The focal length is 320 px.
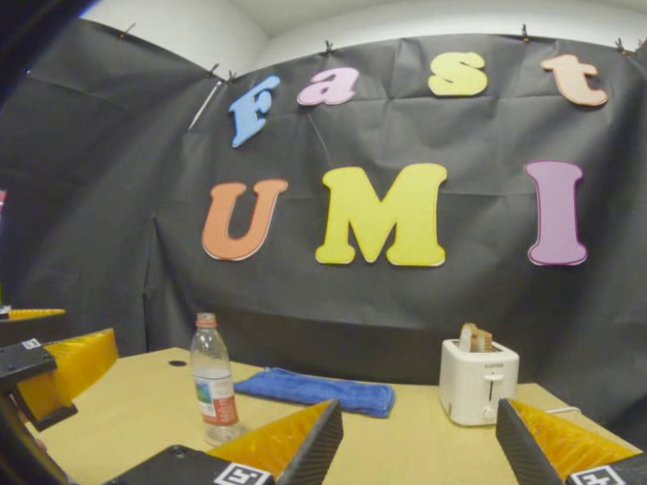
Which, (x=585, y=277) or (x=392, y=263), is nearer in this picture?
(x=585, y=277)

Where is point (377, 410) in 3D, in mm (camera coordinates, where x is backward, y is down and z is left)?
(-519, 371, -82)

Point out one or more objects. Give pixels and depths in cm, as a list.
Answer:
- bottle [212,382]: 39.6 cm

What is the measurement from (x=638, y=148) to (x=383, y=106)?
0.802 meters

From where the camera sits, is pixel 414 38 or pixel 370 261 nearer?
pixel 370 261

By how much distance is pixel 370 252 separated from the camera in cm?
80.8

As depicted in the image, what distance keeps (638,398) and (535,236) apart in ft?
1.887

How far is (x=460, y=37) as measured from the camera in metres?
0.861

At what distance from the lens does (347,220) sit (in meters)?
0.860

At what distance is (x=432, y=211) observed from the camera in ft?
2.457

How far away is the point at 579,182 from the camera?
555 millimetres

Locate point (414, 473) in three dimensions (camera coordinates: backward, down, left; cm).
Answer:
(-30.2, 36.1, -9.3)

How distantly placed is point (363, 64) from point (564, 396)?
1.394 meters

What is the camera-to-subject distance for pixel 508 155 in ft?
2.240

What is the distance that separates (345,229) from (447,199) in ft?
0.945

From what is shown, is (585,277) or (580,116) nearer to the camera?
(585,277)

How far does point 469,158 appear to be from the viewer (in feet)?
2.414

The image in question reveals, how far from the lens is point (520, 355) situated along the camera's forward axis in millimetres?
590
